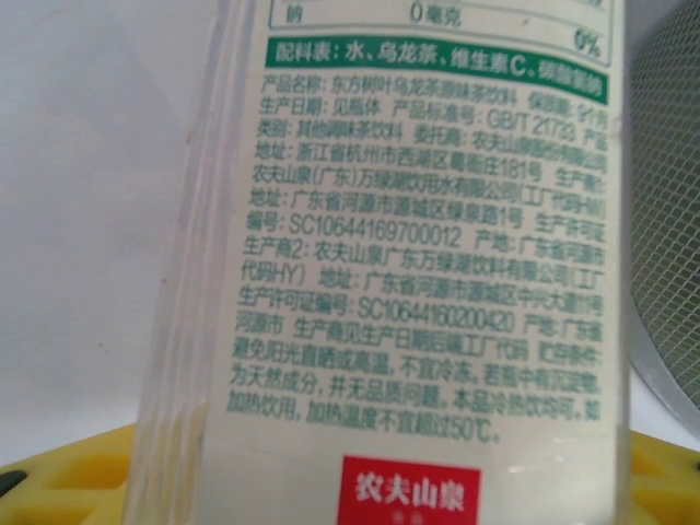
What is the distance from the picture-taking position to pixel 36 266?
143 millimetres

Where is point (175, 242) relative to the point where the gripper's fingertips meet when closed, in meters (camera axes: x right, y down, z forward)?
(-0.061, -0.042, 0.053)

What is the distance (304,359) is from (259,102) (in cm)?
3.6

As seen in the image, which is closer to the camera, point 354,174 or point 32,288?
point 354,174

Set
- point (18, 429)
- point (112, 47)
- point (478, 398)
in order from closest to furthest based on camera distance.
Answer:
point (478, 398) < point (18, 429) < point (112, 47)

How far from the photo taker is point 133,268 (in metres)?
0.146

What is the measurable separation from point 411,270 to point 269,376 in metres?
0.023

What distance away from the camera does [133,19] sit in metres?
0.158

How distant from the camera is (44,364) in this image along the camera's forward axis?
0.139 metres

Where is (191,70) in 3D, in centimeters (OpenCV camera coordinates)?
(-5.9, -7.1, 15.8)

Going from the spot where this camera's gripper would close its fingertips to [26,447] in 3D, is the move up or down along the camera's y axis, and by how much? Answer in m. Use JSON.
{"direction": "down", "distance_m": 0.024}

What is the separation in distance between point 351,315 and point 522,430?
25mm

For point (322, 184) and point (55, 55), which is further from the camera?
point (55, 55)

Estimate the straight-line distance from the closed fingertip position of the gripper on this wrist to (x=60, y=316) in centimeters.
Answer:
11.0

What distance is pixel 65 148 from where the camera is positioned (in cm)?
14.9

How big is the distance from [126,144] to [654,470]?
16.9cm

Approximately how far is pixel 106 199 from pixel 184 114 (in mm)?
41

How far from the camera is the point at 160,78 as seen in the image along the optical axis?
0.156 m

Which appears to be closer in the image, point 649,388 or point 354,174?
point 354,174

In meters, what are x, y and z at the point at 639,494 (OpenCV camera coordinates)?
(0.039, 0.031, 0.057)

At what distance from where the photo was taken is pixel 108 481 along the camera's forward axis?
67mm

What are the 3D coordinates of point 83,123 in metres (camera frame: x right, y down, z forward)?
(-0.094, -0.049, 0.151)

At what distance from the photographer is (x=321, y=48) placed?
61 mm

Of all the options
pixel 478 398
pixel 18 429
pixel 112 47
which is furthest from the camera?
pixel 112 47

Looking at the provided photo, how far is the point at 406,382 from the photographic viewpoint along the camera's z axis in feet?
0.176

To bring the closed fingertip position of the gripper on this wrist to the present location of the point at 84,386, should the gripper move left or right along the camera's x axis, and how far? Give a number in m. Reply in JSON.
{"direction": "left", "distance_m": 0.088}

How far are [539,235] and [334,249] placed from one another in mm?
27
